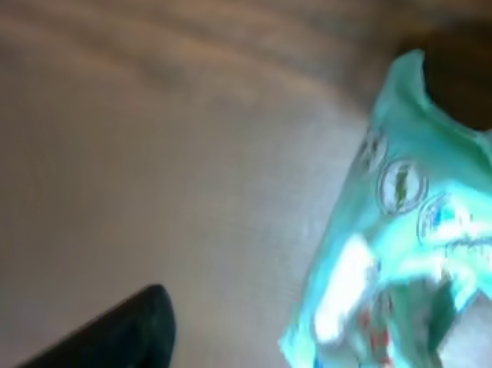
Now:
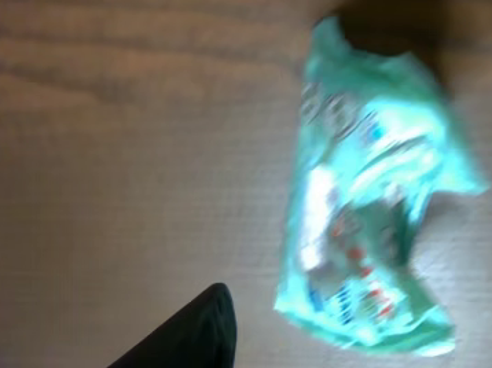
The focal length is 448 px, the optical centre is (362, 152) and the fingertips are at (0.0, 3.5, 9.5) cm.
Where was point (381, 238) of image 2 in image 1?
[413, 318]
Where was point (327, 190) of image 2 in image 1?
[365, 266]
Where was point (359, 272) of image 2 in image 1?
[377, 363]
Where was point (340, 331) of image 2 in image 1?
out of view
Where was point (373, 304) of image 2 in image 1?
out of view
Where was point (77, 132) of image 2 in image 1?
[116, 107]
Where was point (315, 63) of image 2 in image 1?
[387, 107]
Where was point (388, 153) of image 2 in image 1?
[449, 245]
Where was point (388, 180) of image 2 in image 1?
[439, 267]
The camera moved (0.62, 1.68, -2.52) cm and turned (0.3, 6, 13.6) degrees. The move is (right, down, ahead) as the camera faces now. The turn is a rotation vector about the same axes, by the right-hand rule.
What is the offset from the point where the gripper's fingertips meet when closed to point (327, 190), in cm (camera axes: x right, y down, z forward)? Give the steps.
Match in image 1: (365, 266)
Lens distortion: small
Corrected for the turn = (365, 266) rotated by (-0.3, -6, -13.6) degrees = (346, 270)
Parallax in y = 270 - 190 = 80 px
Pixels from centre = 270 - 152 = 118 px
Depth = (focal length * move down - pixels from centre * move ahead) / parallax = (448 * 1.68 - 118 * (-2.52)) / 80 = (752.64 - (-297.36)) / 80 = 1050 / 80 = 13.1 cm
Right of the camera = (x - centre x) * depth / focal length = (327 - 362) * 13.1 / 448 = -1.0 cm
Down from the camera = (y - centre y) * depth / focal length = (190 - 152) * 13.1 / 448 = 1.1 cm
Offset = (right, down, depth) - fingertips = (-1.0, 1.1, 13.1) - (0.0, 3.5, 9.5) = (-1.0, -2.4, 3.6) cm
Between the fingers? no
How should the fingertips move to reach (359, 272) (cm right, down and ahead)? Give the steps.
Match in image 1: (377, 363)
Lens distortion: small
Corrected for the turn = (377, 363) rotated by (-0.3, -6, -13.6) degrees = (380, 361)
Parallax in y = 361 - 272 = 89 px
Pixels from centre = 361 - 152 = 209 px
Depth = (focal length * move down - pixels from centre * move ahead) / parallax = (448 * 1.68 - 209 * (-2.52)) / 89 = (752.64 - (-526.68)) / 89 = 1279.32 / 89 = 14.4 cm
Right of the camera = (x - centre x) * depth / focal length = (359 - 362) * 14.4 / 448 = -0.1 cm
Down from the camera = (y - centre y) * depth / focal length = (272 - 152) * 14.4 / 448 = 3.9 cm
Offset = (right, down, depth) - fingertips = (-0.1, 3.9, 14.4) - (0.0, 3.5, 9.5) = (-0.1, 0.4, 4.9) cm
Between the fingers? no
